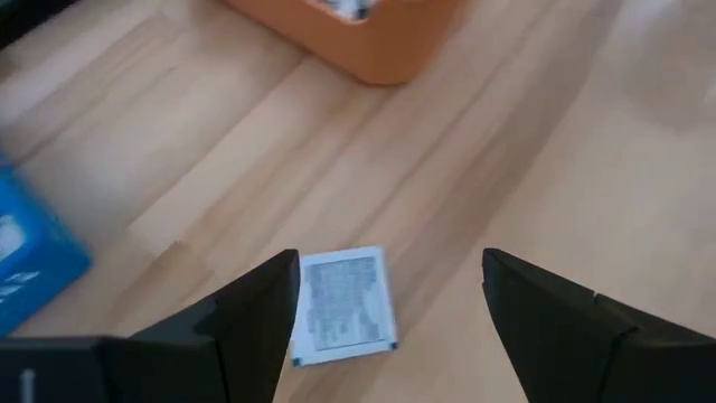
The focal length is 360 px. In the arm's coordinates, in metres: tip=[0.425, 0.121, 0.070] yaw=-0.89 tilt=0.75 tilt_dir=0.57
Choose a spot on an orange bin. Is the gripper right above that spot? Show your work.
Orange bin: at (382, 46)
Where the gripper would land: (366, 301)
Error right in the image ≈ 0.003 m
Error up in the image ≈ 0.111 m
Image right, in the arm's axes = (cos(yaw), sin(yaw)) = (cos(-0.89), sin(-0.89)) = (0.629, -0.777)
Image up, in the arm's axes = (-sin(yaw), cos(yaw)) = (0.777, 0.629)
Move = error right · image right + error up · image up = 0.003 · (0.629, -0.777) + 0.111 · (0.777, 0.629) = (0.088, 0.067) m
Goal = tip + move = (0.425, 0.121) + (0.088, 0.067) = (0.513, 0.188) m
Length of the move = √(0.088² + 0.067²) = 0.111 m
Lined up (within 0.02 m)? 0.111 ≥ 0.02, so no
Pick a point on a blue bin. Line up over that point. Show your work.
Blue bin: at (43, 255)
Where the gripper would land: (366, 301)
Error right in the image ≈ -0.128 m
Error up in the image ≈ 0.010 m
Image right, in the arm's axes = (cos(yaw), sin(yaw)) = (cos(-0.89), sin(-0.89)) = (0.629, -0.777)
Image up, in the arm's axes = (-sin(yaw), cos(yaw)) = (0.777, 0.629)
Move = error right · image right + error up · image up = -0.128 · (0.629, -0.777) + 0.010 · (0.777, 0.629) = (-0.073, 0.106) m
Goal = tip + move = (0.425, 0.121) + (-0.073, 0.106) = (0.352, 0.227) m
Length of the move = √((-0.073)² + 0.106²) = 0.129 m
Lined up to begin with (within 0.02 m)? 0.129 ≥ 0.02, so no
